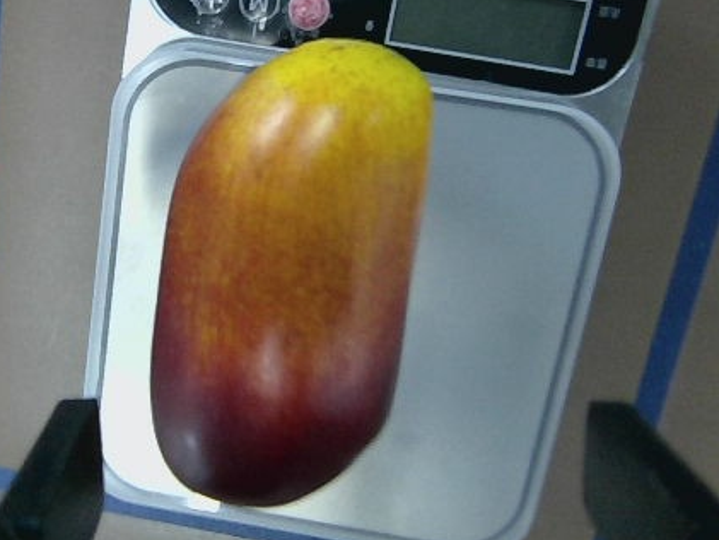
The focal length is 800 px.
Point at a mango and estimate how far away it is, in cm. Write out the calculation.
Position in the image: (296, 207)
Edge pixels: (250, 504), (322, 39)
Size in pixels = √((322 - 250)² + (504 - 39)²) = 471 px
Physical size ≈ 11.1 cm
Depth = focal length × physical size / size in pixels = 800 × 11.1 / 471 = 18.9 cm
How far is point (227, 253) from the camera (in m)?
0.175
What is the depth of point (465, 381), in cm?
24.9
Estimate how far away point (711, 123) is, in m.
0.257
